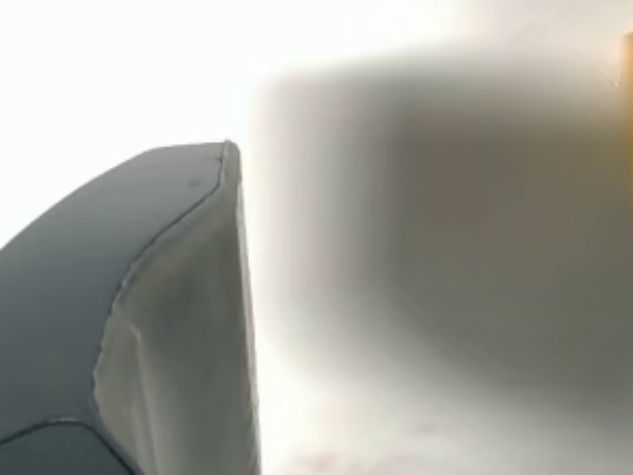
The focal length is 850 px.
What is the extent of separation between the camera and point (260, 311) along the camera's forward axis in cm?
24.3

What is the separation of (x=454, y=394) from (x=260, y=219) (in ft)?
0.252

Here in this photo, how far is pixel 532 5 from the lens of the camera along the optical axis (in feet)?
0.630

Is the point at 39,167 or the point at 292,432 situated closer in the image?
the point at 39,167

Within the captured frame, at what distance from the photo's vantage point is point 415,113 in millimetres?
208

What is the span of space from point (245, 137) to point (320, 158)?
20 millimetres

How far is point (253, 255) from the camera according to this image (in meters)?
0.234

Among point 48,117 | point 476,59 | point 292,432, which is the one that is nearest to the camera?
point 476,59

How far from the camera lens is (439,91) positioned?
0.670 ft

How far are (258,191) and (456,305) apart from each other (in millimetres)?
62

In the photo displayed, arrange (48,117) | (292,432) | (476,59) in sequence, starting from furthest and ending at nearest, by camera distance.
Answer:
1. (292,432)
2. (48,117)
3. (476,59)

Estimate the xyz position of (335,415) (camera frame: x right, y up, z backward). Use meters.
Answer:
(0.005, -0.054, -0.258)

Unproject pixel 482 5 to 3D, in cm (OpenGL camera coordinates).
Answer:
(3.7, 5.2, -19.3)

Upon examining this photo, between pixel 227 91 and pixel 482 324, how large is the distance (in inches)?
3.68

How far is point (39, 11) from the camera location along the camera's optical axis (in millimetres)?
206

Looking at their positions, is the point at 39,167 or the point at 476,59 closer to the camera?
the point at 476,59

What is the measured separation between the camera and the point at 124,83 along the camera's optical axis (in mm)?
213

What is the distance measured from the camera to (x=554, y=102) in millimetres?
203

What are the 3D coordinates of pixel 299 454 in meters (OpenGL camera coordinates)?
(-0.006, -0.068, -0.267)

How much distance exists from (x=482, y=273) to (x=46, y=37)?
12.9 cm

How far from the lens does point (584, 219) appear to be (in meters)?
0.216

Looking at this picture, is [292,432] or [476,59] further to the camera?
[292,432]

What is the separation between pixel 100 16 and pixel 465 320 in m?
0.126
